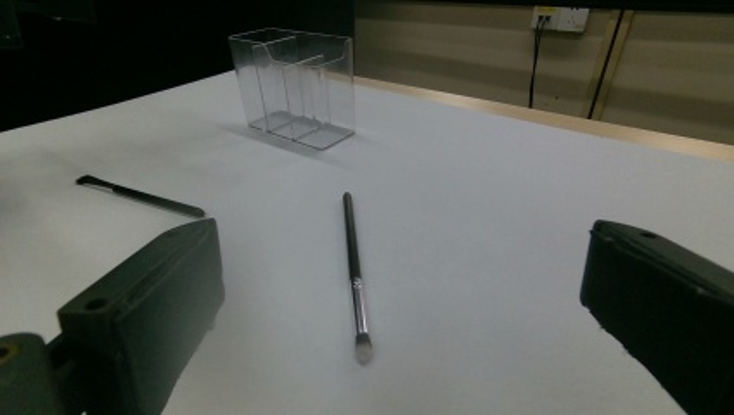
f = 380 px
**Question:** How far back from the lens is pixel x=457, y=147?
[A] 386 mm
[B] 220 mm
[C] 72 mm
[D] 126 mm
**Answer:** A

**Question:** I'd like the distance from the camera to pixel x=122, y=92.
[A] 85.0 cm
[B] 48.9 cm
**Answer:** A

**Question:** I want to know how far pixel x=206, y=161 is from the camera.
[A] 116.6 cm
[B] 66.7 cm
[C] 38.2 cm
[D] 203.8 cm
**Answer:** C

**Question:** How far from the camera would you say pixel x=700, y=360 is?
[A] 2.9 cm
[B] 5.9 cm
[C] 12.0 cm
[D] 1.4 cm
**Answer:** B

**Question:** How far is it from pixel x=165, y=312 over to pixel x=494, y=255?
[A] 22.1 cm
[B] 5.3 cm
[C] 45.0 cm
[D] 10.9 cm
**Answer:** A

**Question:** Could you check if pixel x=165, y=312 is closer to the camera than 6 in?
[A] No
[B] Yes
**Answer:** B

